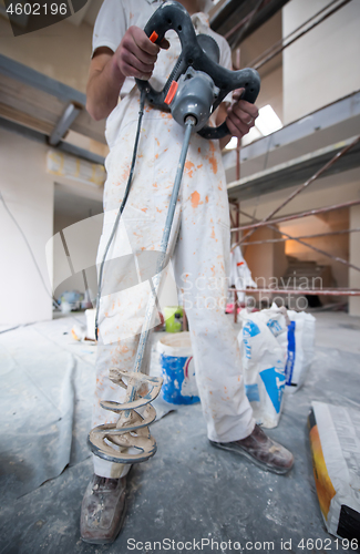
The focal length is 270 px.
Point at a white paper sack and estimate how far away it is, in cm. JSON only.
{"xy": [265, 361], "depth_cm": 99.2}
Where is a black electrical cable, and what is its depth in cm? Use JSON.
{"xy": [122, 206], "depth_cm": 71.2}
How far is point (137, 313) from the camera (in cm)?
68.9
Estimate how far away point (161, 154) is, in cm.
73.0
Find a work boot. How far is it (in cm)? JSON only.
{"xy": [260, 451], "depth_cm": 76.9}
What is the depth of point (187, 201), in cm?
74.0
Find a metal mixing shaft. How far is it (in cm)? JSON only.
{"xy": [134, 381], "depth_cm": 48.4}
